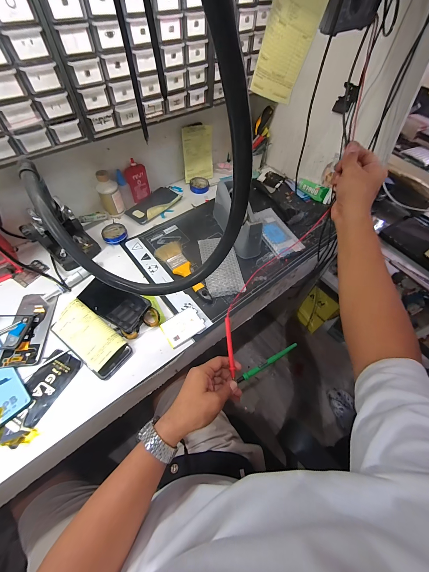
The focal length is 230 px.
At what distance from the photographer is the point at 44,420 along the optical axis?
39.9 centimetres

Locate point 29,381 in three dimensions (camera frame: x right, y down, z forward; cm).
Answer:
(-34.1, 17.7, 42.7)

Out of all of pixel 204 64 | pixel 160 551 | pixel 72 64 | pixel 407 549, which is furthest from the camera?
pixel 204 64

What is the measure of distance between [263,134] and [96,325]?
0.751 metres

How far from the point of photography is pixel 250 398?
1.140 meters

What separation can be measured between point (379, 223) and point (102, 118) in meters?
1.209

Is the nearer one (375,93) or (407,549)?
(407,549)

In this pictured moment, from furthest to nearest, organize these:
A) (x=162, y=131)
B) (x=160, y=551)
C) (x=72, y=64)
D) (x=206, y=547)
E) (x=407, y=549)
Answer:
(x=162, y=131) > (x=72, y=64) > (x=160, y=551) > (x=206, y=547) > (x=407, y=549)

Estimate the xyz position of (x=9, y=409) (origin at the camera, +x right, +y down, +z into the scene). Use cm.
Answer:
(-35.4, 21.2, 39.9)

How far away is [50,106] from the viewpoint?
14.75 inches

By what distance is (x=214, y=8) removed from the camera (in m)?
0.146

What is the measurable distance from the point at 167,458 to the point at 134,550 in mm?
111

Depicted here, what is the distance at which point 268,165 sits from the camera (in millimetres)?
830

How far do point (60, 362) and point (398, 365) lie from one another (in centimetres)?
56.9

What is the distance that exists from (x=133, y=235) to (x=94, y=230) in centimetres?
10.3

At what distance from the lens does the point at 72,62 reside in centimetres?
35.5

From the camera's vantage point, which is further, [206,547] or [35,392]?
[35,392]

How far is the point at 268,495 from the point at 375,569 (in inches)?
5.91

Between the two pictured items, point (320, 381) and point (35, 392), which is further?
point (320, 381)

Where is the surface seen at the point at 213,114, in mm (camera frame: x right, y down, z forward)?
(-3, -495, 668)

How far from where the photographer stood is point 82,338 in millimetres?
448

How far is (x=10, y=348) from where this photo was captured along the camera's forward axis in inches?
17.47

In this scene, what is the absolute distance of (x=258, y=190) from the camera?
2.419 feet
